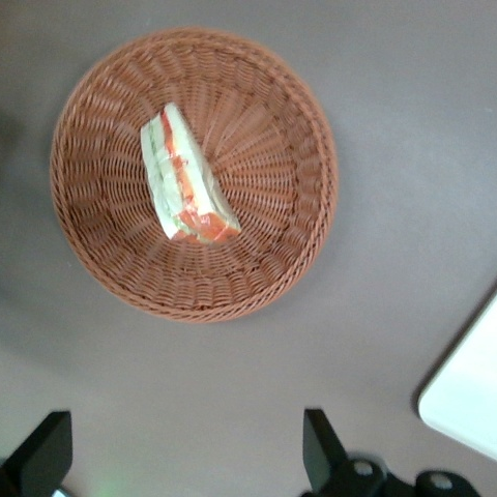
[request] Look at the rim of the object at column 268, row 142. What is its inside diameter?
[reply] 0.274m
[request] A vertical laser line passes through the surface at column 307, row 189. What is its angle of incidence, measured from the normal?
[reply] 58°
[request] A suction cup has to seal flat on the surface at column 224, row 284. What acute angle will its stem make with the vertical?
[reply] 45°
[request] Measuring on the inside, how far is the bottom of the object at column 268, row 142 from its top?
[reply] 0.047m
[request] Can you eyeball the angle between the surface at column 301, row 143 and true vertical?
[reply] 28°
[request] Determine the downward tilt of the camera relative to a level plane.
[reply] 77°
